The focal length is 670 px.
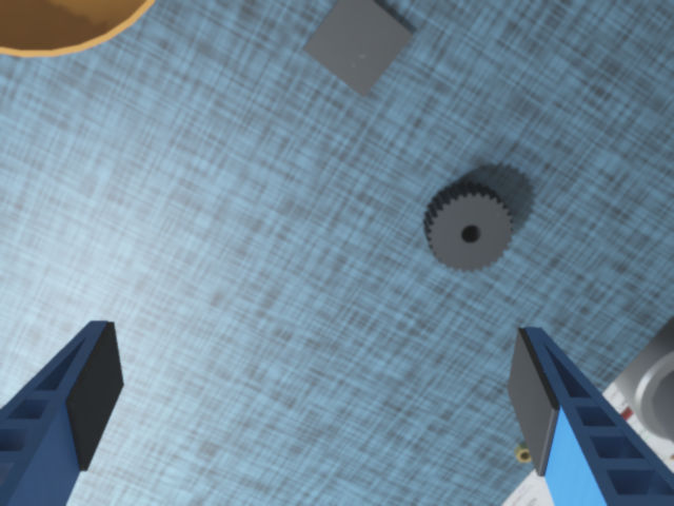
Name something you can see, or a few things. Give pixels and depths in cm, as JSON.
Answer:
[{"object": "tile", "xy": [357, 42], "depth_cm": 39.3}, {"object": "gear", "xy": [472, 239], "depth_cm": 43.3}, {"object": "nut", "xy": [520, 450], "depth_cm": 52.5}]

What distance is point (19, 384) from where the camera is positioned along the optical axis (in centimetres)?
49.5

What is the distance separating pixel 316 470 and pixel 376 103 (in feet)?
0.97

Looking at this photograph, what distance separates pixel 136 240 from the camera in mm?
448

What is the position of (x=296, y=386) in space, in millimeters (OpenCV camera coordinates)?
(-30, 99, 502)

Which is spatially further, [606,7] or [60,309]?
[60,309]

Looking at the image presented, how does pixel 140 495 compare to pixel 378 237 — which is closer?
pixel 378 237

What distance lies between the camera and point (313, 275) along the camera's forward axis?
46.3 centimetres

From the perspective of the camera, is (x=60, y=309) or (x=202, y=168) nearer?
(x=202, y=168)

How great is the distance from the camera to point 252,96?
0.41m

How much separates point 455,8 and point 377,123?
8.0cm

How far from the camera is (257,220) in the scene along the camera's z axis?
0.44m

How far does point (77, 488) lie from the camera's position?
53.9 cm

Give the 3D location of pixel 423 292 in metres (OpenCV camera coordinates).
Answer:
(0.061, 0.028, 0.471)

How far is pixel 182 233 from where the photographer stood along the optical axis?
447 millimetres

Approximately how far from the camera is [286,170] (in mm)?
430

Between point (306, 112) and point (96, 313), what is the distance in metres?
0.21

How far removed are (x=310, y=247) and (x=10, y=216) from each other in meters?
0.20
